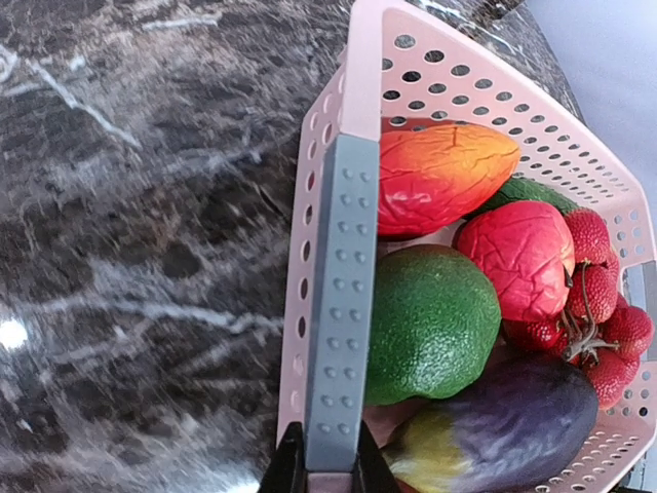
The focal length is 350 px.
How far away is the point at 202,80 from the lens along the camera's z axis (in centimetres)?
15.6

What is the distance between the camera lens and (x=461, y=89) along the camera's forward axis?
136 millimetres

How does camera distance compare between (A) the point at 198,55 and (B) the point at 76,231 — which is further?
(A) the point at 198,55

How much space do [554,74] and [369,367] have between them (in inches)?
18.04

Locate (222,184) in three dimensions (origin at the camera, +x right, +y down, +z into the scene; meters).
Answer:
(-0.044, -0.028, 0.152)

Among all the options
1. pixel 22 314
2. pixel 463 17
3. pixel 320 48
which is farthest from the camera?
pixel 463 17

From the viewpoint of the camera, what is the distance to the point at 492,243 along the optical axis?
0.15m

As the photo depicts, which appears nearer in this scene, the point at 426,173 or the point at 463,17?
the point at 426,173

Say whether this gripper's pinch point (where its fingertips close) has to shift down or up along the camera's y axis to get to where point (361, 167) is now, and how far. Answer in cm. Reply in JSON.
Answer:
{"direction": "up", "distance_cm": 7.3}

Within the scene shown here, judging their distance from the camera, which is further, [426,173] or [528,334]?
[528,334]

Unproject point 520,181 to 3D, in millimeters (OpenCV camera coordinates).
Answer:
(124, -41, 190)

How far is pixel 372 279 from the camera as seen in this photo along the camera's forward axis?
77 mm

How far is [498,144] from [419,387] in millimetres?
117

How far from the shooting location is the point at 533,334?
0.541ft

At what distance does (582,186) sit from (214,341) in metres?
0.26

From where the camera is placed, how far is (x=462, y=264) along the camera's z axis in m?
0.13

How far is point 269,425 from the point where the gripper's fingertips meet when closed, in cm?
6.0

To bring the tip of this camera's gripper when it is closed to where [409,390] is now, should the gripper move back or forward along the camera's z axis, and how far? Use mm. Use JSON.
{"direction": "forward", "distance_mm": 22}

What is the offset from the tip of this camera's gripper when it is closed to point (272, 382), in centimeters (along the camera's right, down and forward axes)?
(-2.3, 0.5, 5.4)

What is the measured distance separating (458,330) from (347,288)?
59mm

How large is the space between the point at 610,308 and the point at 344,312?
8.12 inches

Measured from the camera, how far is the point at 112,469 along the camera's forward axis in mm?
110

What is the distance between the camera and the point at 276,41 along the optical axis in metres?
0.18

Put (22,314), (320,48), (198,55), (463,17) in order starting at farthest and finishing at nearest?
(463,17) → (320,48) → (198,55) → (22,314)

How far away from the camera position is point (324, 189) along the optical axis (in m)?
0.08

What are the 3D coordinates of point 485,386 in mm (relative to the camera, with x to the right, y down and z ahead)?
(70, 59, 130)

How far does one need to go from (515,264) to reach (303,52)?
0.16 metres
